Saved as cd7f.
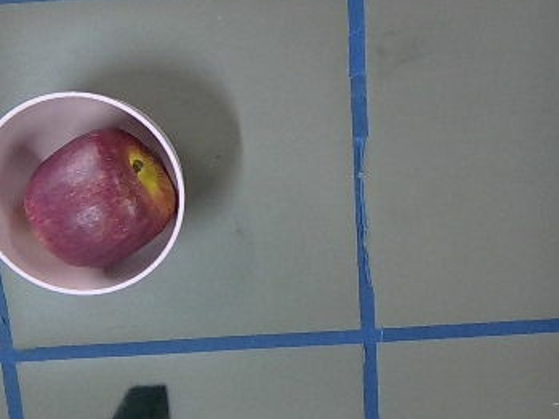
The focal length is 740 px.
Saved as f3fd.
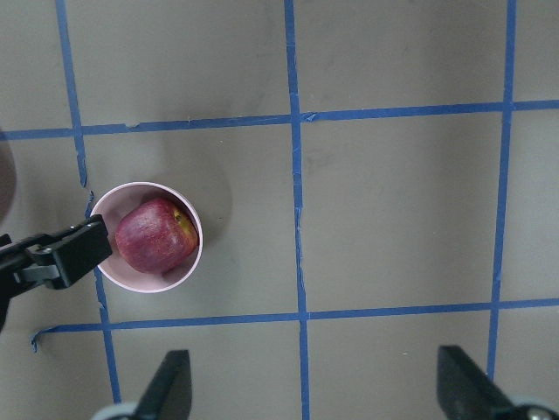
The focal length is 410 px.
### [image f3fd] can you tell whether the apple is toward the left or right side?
Left.

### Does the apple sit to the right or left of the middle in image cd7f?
Left.

